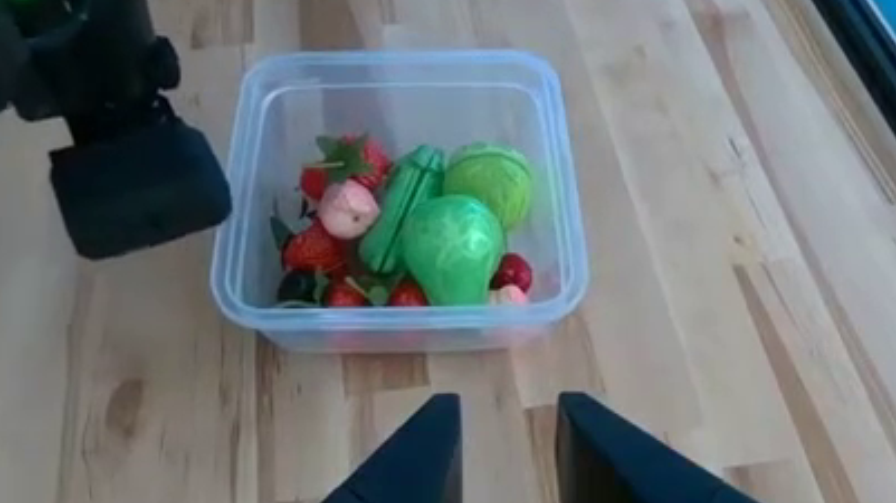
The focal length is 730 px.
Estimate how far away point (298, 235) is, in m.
0.388
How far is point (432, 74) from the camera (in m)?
0.408
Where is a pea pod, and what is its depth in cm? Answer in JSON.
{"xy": [414, 184], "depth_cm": 39.0}
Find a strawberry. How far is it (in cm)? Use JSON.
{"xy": [313, 253], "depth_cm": 37.8}
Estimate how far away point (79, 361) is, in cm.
37.5
